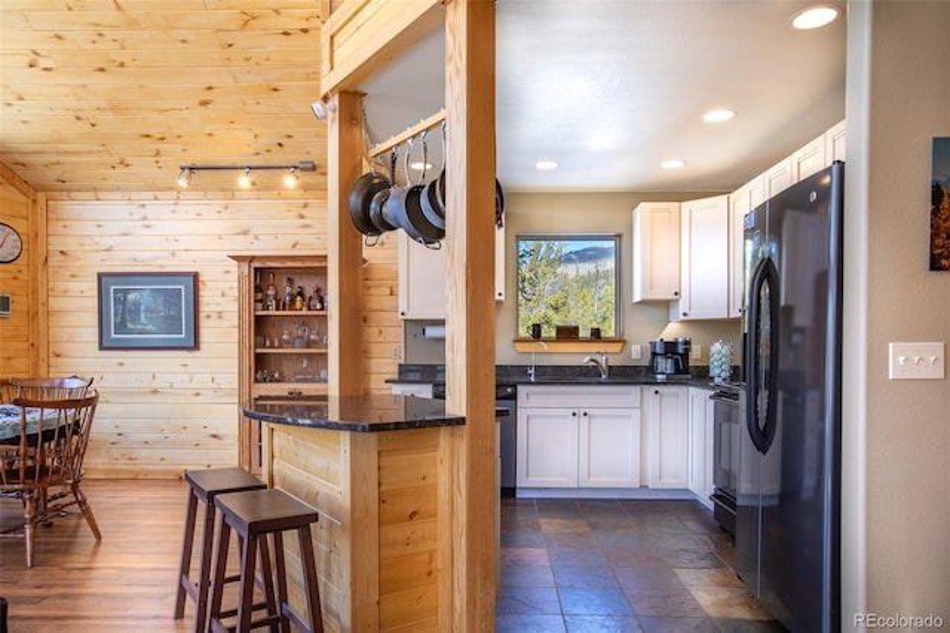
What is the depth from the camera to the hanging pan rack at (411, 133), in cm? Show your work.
Edges: (367, 157), (446, 113)
Actual size across the line of sight ≈ 35.8 cm
Apparent size = √((446 − 367)² + (157 − 113)²) = 90 px
Focal length ≈ 570 px
Depth = focal length × actual size ÷ apparent size = 570 × 35.8 ÷ 90 = 226.7 cm
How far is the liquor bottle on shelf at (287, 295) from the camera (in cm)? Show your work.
Edges: (289, 276), (286, 310)
Actual size across the line of sight ≈ 28.7 cm
Apparent size = √((289 − 286)² + (310 − 276)²) = 34 px
Depth = focal length × actual size ÷ apparent size = 570 × 28.7 ÷ 34 = 481.1 cm
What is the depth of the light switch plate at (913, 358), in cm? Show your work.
Edges: (888, 361), (945, 361)
Actual size across the line of sight ≈ 18.3 cm
Apparent size = 945 − 888 = 57 px
Depth = focal length × actual size ÷ apparent size = 570 × 18.3 ÷ 57 = 183.0 cm
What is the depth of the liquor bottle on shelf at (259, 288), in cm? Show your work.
Edges: (258, 271), (259, 311)
Actual size across the line of sight ≈ 32.2 cm
Apparent size = √((259 − 258)² + (311 − 271)²) = 40 px
Depth = focal length × actual size ÷ apparent size = 570 × 32.2 ÷ 40 = 458.9 cm
